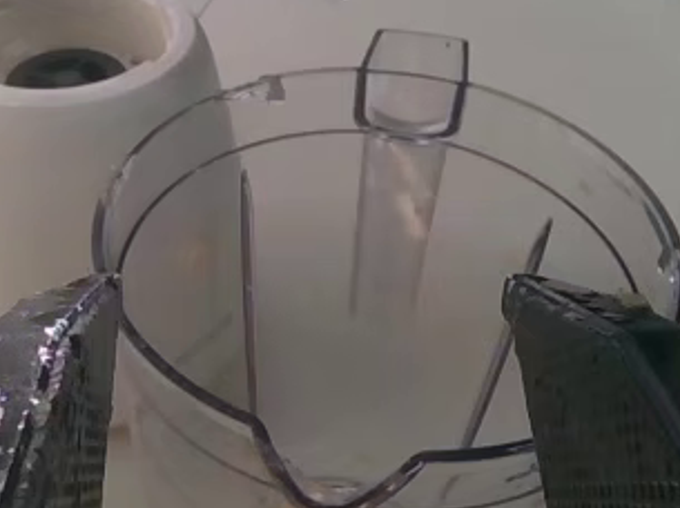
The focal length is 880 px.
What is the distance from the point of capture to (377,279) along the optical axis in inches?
11.28

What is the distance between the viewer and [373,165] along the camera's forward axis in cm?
25.6

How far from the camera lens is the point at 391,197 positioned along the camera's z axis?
261mm

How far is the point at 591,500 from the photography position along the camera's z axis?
8.5 centimetres

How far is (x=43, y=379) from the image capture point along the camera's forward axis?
0.07 meters

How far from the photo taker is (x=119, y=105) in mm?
284

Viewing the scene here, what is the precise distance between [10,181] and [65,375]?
0.23 m

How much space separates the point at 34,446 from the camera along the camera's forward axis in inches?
2.50

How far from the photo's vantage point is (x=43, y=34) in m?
0.33

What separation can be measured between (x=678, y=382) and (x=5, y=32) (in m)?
0.31

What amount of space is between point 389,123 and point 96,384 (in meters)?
0.17

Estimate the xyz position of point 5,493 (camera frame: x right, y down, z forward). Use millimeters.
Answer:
(-23, 17, 59)

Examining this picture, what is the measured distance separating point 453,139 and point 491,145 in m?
0.01

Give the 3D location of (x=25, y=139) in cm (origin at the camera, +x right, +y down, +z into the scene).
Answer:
(-10.3, -3.8, 27.7)

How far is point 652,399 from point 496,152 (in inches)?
6.84

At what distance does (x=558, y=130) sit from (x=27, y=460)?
18.7cm

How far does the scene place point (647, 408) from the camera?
7.2cm

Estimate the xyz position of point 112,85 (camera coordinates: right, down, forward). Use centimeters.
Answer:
(-7.6, -5.6, 28.5)
